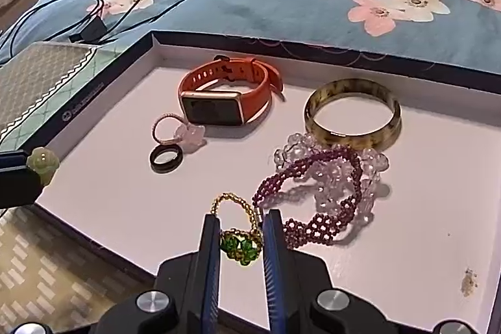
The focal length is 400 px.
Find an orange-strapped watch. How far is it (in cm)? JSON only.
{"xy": [230, 108], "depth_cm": 26.0}
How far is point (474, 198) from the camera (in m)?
0.186
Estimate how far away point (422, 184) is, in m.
0.202
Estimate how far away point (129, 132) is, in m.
0.293
